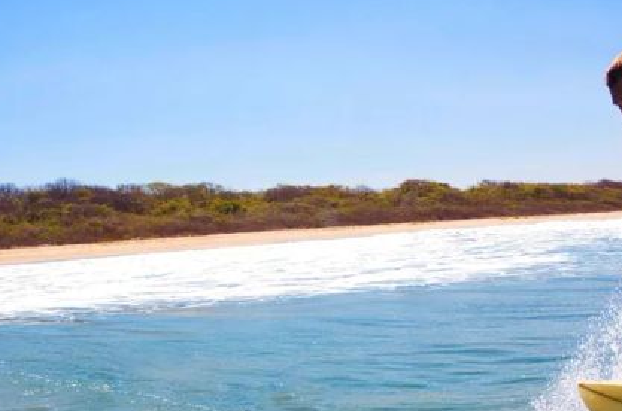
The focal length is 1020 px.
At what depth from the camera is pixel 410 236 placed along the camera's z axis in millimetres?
38233

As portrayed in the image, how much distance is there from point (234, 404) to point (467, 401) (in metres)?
1.77

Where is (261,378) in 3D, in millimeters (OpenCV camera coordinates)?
(-423, 1493, 8715)

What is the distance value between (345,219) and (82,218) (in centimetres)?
1123

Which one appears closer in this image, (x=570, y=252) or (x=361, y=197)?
(x=570, y=252)

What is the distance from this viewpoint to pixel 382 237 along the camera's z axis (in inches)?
1474

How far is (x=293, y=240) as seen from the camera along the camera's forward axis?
3655 centimetres

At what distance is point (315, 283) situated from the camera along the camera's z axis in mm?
18142

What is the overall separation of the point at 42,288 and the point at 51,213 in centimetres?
2391

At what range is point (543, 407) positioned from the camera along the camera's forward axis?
257 inches

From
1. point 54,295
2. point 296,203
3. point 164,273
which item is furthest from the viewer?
point 296,203

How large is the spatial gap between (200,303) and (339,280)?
352 centimetres

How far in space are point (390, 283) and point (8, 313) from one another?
20.6ft

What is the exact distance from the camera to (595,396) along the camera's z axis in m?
3.81

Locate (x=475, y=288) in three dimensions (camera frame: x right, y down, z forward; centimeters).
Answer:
(263, 132, 1611)

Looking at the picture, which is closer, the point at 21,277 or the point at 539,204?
the point at 21,277

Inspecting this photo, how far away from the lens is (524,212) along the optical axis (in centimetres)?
5364

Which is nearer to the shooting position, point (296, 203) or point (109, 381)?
point (109, 381)

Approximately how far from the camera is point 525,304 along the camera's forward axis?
43.0ft

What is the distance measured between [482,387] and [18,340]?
668 cm

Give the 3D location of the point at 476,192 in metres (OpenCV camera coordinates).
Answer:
(9.88, -0.77, 60.29)

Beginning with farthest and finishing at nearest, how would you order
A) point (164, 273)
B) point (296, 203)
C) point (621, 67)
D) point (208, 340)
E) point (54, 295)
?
point (296, 203) → point (164, 273) → point (54, 295) → point (208, 340) → point (621, 67)

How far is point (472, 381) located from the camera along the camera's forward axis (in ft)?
26.0
